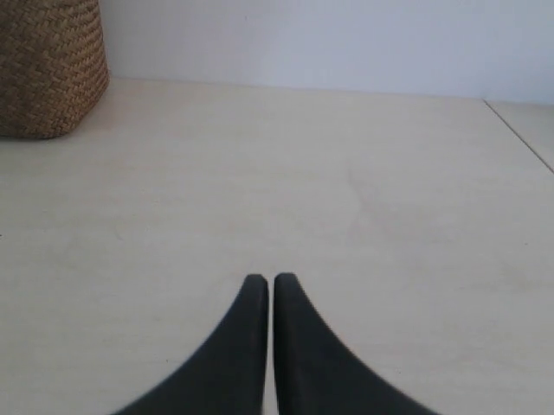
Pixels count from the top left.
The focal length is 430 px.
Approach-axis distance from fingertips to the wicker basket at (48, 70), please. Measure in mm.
366 millimeters
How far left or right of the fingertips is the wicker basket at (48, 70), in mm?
left 232 millimeters
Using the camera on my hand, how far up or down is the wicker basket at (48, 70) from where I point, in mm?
up 32 millimeters
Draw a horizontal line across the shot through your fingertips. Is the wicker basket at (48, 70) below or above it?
above
